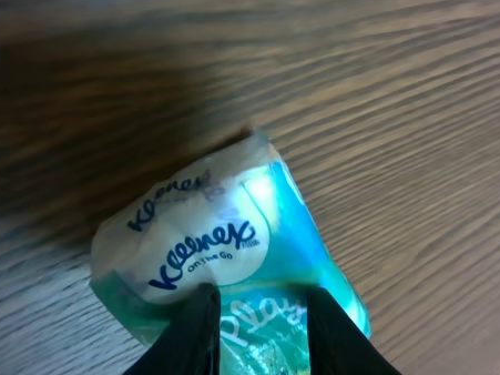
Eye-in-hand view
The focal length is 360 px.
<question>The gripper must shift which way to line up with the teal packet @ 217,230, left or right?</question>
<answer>left</answer>
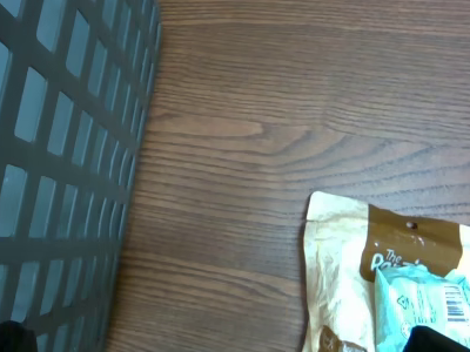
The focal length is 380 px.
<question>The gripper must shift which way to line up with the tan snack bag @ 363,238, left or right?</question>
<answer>right</answer>
